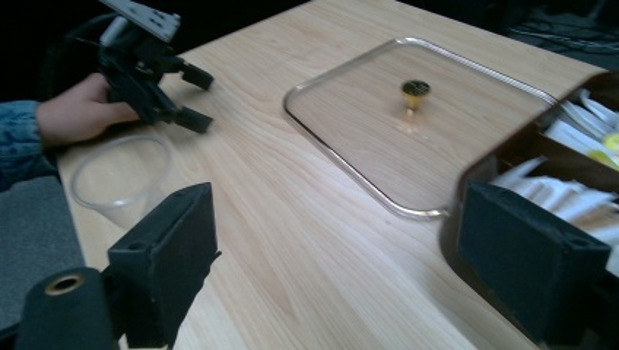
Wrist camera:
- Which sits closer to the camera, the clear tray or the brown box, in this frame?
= brown box
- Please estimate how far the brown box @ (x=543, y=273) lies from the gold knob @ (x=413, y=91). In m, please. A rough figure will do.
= 0.31
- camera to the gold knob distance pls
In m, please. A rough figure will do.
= 0.36
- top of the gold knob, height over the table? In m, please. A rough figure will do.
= 0.03
